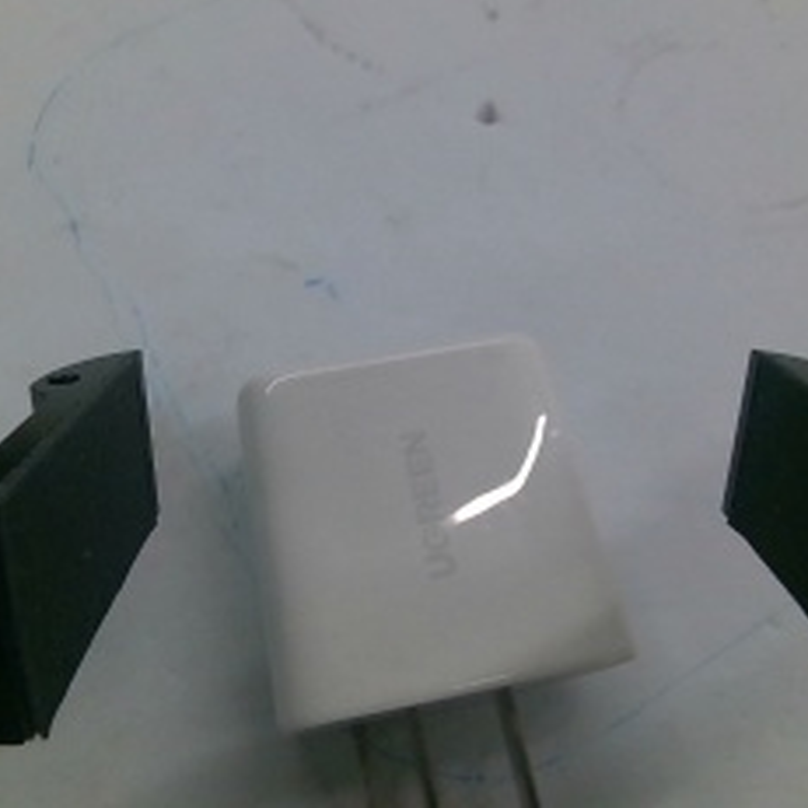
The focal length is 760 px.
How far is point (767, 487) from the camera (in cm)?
9.6
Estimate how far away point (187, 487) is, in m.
0.128
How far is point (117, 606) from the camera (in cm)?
11.9
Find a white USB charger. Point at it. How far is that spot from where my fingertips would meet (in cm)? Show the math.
Where the fingertips would meet: at (439, 438), depth ≈ 11.4 cm
White USB charger: at (428, 529), depth ≈ 10.2 cm
Ahead = object depth - fingertip depth = 10.2 - 11.4 = -1.2 cm
Right of the fingertips ≈ -0.2 cm
Down from the fingertips ≈ 1.1 cm
Total distance = √(ahead² + right² + down²) = √((-1.2)² + (-0.2)² + 1.1²) = 1.6 cm
